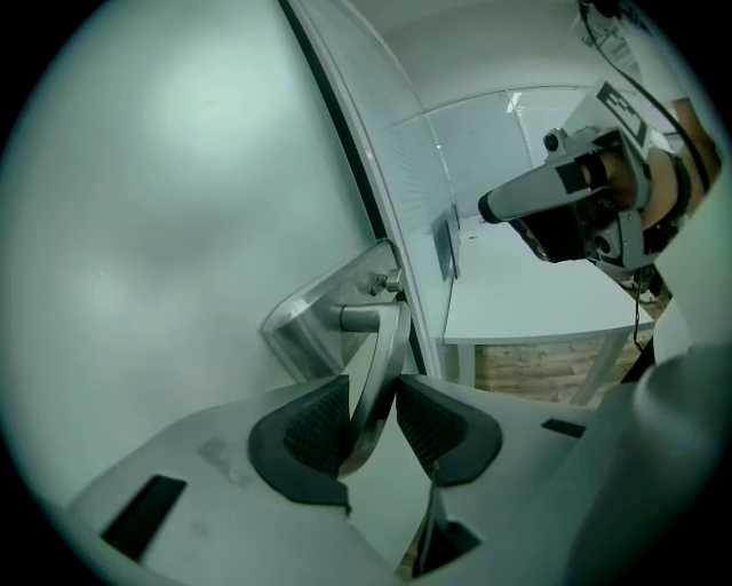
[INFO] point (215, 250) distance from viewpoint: 0.081 m
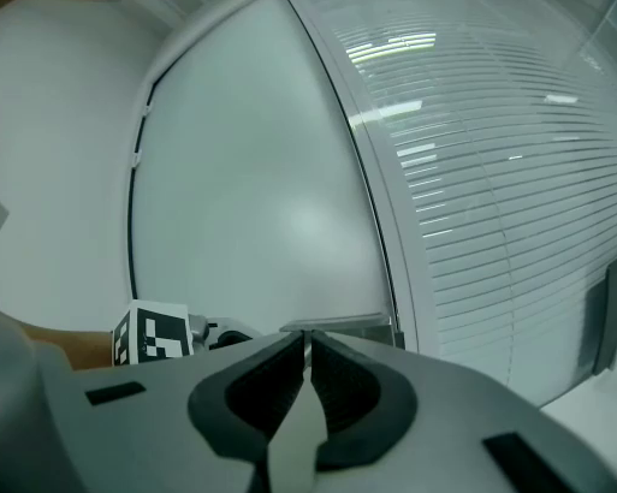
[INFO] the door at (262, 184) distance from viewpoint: 0.346 m
